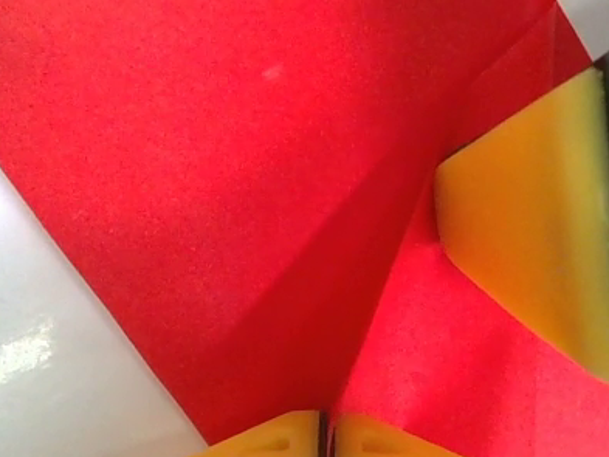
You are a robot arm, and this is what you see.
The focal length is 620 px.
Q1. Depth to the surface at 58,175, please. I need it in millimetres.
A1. Its depth is about 89mm.

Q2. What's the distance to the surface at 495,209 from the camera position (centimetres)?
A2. It's 8.2cm away.

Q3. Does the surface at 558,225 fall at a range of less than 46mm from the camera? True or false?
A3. false

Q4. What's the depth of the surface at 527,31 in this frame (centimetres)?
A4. 11.0cm.

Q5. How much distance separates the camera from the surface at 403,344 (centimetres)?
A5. That's 10.1cm.

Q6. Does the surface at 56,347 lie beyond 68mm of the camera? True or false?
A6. true

